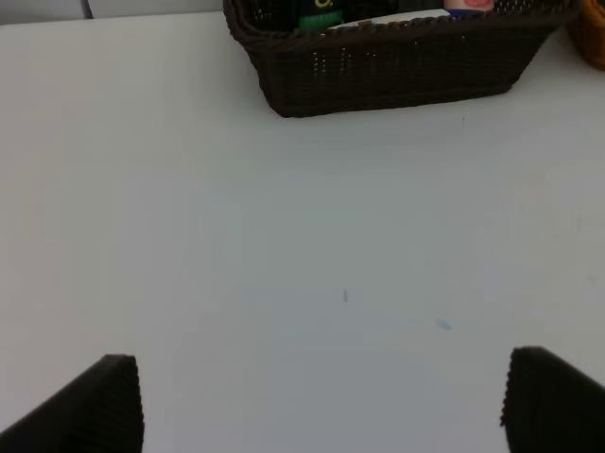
(1) From the wrist camera, does the dark brown basket at x=397, y=57 show up left or right of the gripper?
a) left
b) right
Solution: b) right
(2) how far up or down should you move the gripper, in its own frame, to line up on the dark brown basket at x=397, y=57?
Solution: 2.0 cm up
